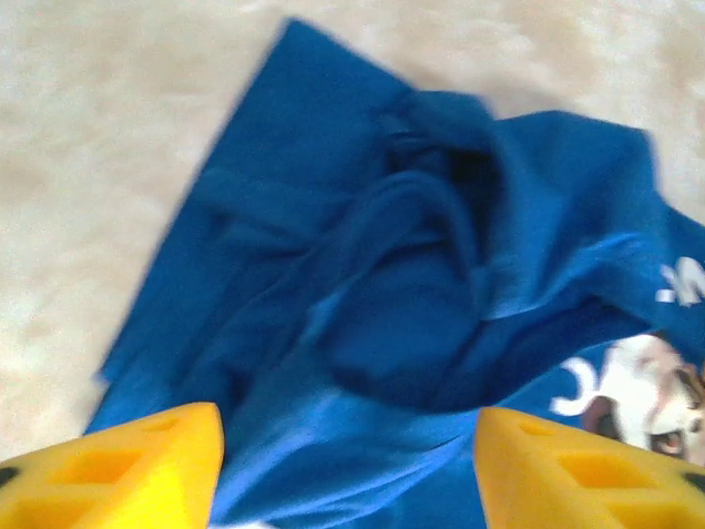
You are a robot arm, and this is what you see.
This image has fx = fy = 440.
Are the camera and the surface at 82,293 separated by more than 300 mm?
Nope.
Which is at less depth: the surface at 585,396 or the surface at 510,87?
Closer: the surface at 585,396
Depth reading at the surface at 629,238 in mm?
Estimated at 177 mm.
The surface at 571,460 vs the surface at 398,74: is the first one nearer the camera?
Yep.
What distance separates the surface at 398,74 from the surface at 585,396 in mm?
Roughly 193 mm in a straight line.
how far away is the surface at 527,24 from the camera in this shot
(in mm)
It's about 262 mm away.
